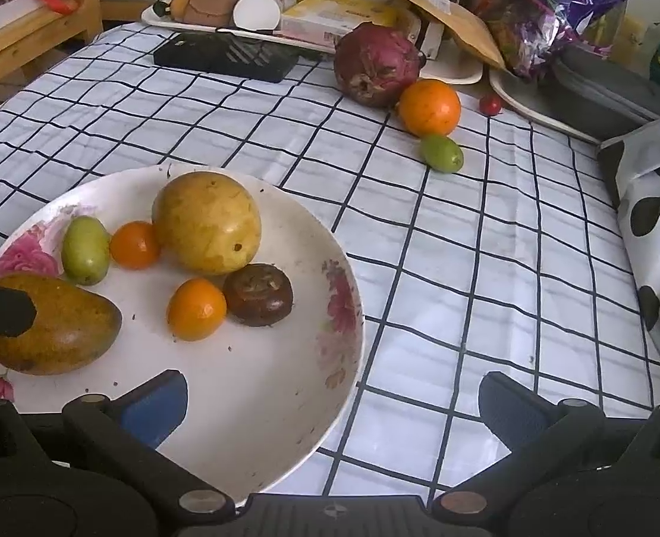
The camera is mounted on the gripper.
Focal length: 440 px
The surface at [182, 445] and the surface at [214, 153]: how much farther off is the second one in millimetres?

141 millimetres

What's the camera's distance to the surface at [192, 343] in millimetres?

214 millimetres

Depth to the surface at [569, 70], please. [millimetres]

375 millimetres

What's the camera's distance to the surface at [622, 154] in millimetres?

347 millimetres

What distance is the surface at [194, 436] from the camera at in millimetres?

183 millimetres

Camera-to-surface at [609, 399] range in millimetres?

221 millimetres

